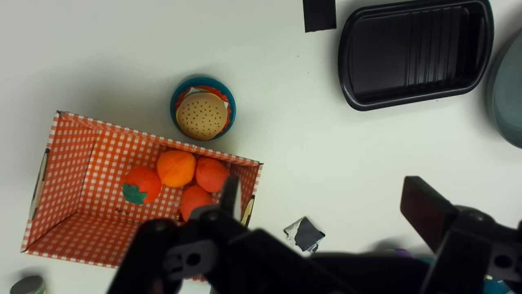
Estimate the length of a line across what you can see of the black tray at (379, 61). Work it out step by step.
True span: about 24.7 cm
Edge pixels: (337, 62), (493, 40)
Span in the image = sqrt((493 - 337)^2 + (62 - 40)^2) = 158 px
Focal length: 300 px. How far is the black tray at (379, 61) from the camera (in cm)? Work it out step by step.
Distance from the camera = focal length * true span / span in the image = 300 * 24.7 / 158 = 46.9 cm
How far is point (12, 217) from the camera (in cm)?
48.5
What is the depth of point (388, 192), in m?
0.583
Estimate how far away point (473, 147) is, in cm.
58.0
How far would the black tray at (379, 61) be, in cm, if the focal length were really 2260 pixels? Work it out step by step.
Distance from the camera = focal length * true span / span in the image = 2260 * 24.7 / 158 = 353.3 cm
